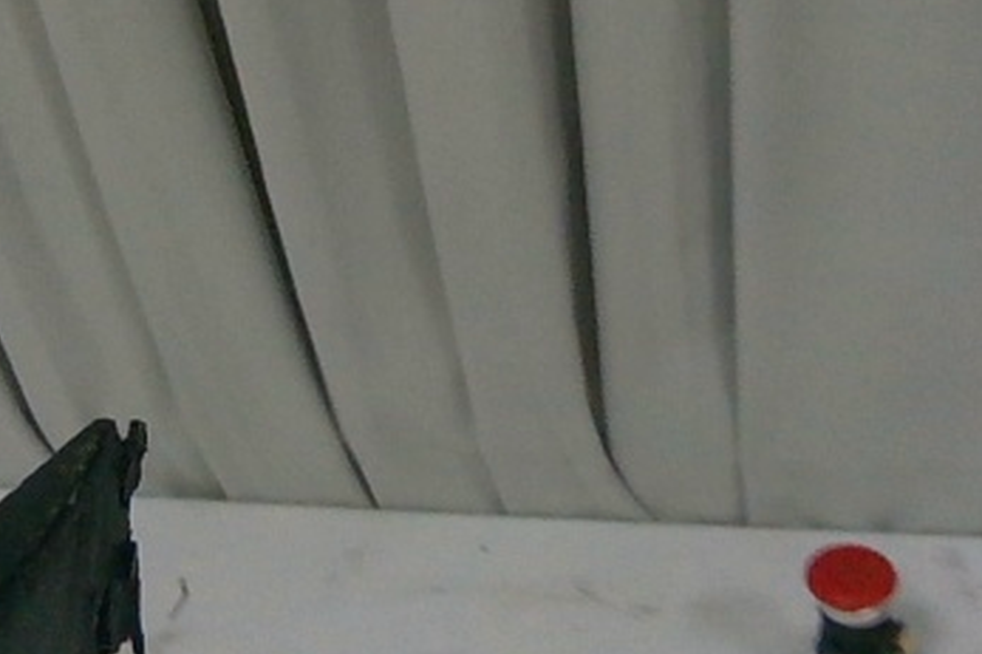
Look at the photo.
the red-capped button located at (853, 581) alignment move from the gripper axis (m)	right by 0.161, down by 0.322
